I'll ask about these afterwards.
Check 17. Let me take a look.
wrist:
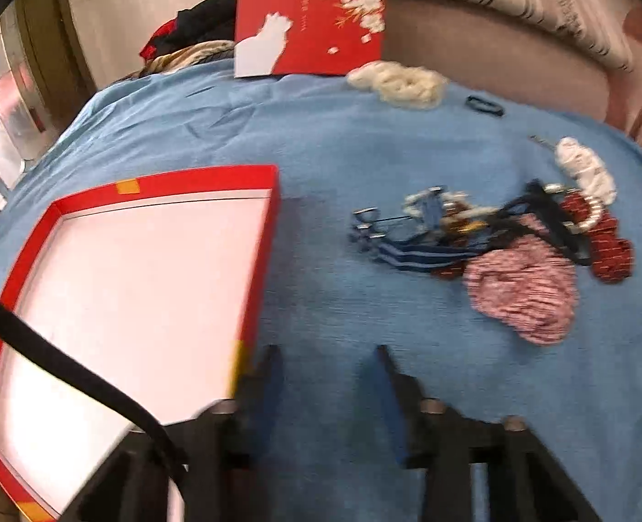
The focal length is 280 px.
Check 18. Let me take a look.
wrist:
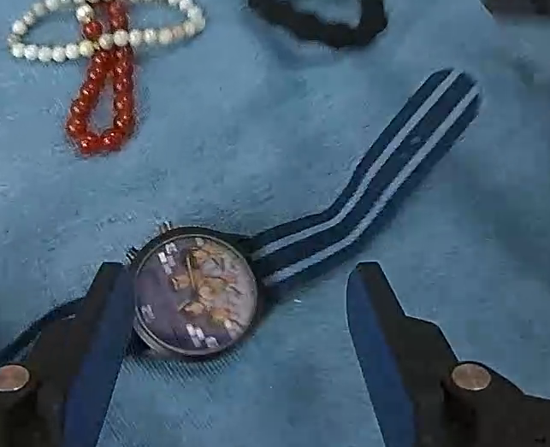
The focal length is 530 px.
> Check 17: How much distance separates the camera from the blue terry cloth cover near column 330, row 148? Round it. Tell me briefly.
The blue terry cloth cover near column 330, row 148 sits about 23 centimetres away.
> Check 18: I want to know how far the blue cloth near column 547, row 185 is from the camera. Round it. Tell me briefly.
It's roughly 20 centimetres from the lens.
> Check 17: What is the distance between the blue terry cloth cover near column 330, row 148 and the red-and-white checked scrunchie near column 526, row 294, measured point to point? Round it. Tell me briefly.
approx 19 centimetres
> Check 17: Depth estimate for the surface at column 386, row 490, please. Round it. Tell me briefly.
Looks like 9 centimetres.
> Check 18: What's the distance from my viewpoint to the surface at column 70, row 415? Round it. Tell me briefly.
7 centimetres from the camera.
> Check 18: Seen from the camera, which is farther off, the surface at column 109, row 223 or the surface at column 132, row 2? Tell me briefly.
the surface at column 132, row 2
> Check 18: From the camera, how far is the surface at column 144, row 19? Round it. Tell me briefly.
Somewhere near 19 centimetres.
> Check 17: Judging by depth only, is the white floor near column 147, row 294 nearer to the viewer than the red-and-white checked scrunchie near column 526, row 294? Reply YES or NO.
NO
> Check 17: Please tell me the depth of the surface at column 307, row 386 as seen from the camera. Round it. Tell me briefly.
Roughly 12 centimetres from the viewpoint.
